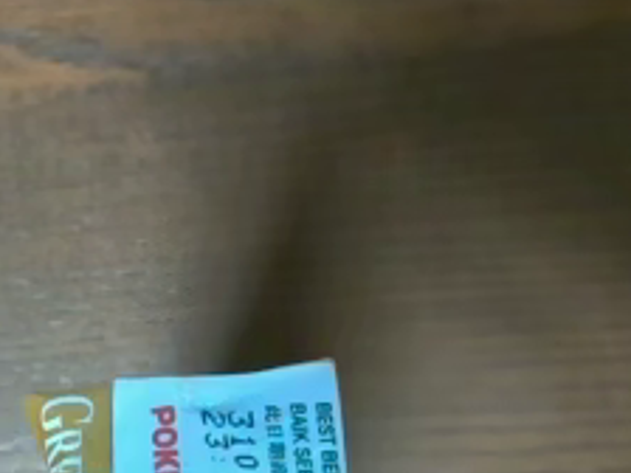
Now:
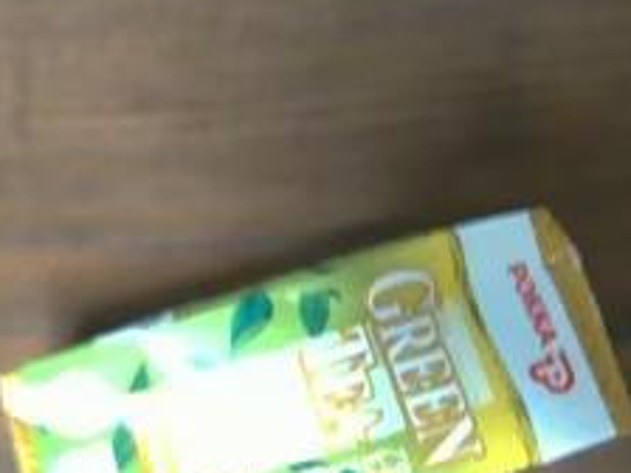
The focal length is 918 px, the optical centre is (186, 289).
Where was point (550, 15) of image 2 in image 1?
out of view
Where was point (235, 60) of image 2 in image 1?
out of view
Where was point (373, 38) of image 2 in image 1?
out of view
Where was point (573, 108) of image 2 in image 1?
out of view
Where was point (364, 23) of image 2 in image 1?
out of view
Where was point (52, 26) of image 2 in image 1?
out of view
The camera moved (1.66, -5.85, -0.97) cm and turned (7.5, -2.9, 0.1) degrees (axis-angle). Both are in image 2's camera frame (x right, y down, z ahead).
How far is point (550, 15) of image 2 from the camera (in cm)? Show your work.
Match in image 1: out of view, so can't triangulate
Estimated depth ≈ 25.0 cm
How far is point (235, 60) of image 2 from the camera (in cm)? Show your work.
Match in image 1: out of view, so can't triangulate
Estimated depth ≈ 26.1 cm
